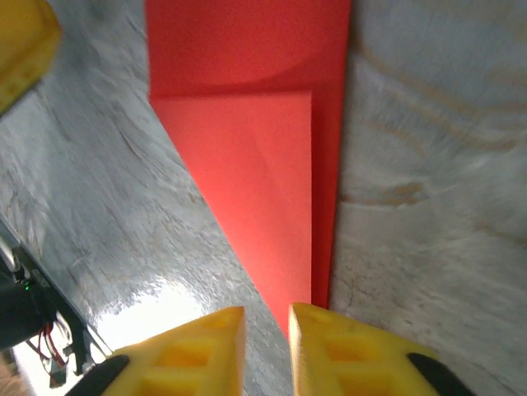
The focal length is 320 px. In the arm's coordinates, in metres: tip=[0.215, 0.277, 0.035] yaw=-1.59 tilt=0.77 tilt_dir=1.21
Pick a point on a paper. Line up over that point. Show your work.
Paper: at (256, 165)
Going straight down, the gripper lands at: (307, 294)
Error right in the picture ≈ -0.021 m
Error up in the picture ≈ 0.042 m
Picture right, in the arm's axes = (cos(yaw), sin(yaw)) = (cos(-1.59), sin(-1.59)) = (-0.019, -1.000)
Picture up, in the arm's axes = (-sin(yaw), cos(yaw)) = (1.000, -0.019)
Move = error right × picture right + error up × picture up = -0.021 × (-0.019, -1.000) + 0.042 × (1.000, -0.019) = (0.042, 0.020) m
New position = tip + move = (0.215, 0.277) + (0.042, 0.020) = (0.257, 0.297) m
Distance to move = √(0.042² + 0.020²) = 0.047 m
Lined up before the move (within 0.02 m)? 0.047 ≥ 0.02, so no
